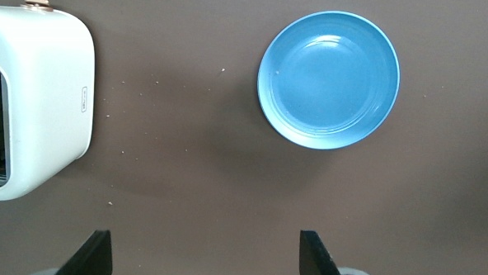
If the hand sits mid-frame, which side of it, right or left, has less room to spare because of the white toaster?
A) left
B) right
A
Relative to the blue plate at column 329, row 78, is the camera's pointing error a rightward one?
A) yes
B) no
B
With the camera turning leftward, would whatever is at the centre of the current view leave the shot later or earlier than the white toaster?
A) later
B) earlier
B
To remove the blue plate at column 329, row 78 from the shot by discarding one half, right or left, which half goes?
A) right
B) left
A
